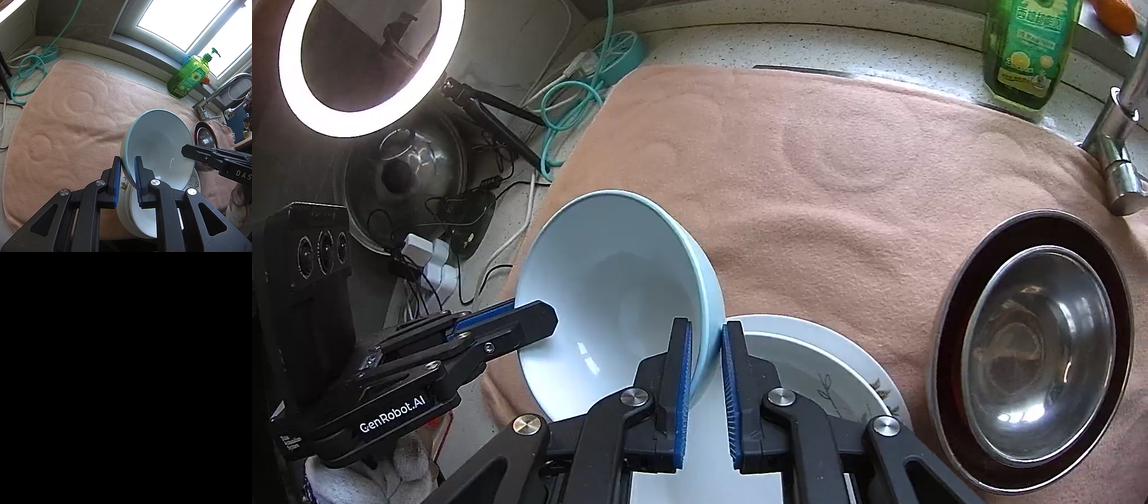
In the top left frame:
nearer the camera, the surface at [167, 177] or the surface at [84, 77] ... surface at [167, 177]
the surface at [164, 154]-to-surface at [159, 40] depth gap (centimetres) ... 27.2
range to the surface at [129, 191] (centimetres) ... 17.2
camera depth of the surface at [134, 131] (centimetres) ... 14.8
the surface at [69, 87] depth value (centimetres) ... 26.4
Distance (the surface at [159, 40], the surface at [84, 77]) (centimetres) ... 41.0
